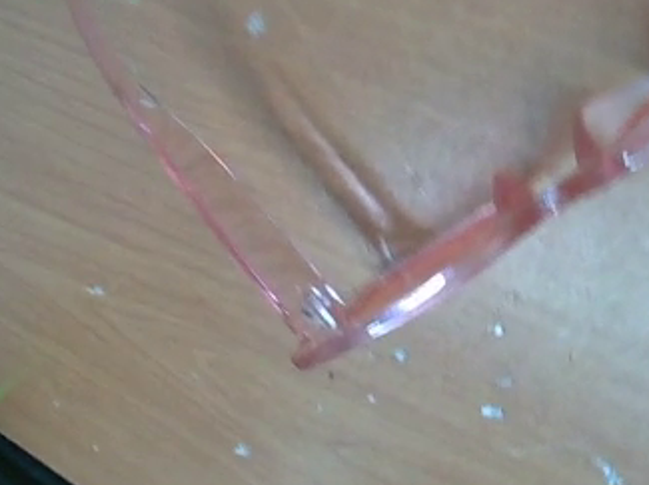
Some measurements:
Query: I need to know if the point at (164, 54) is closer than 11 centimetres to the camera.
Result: no
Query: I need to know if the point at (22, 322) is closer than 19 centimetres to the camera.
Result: no
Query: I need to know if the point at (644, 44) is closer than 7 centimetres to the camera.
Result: no
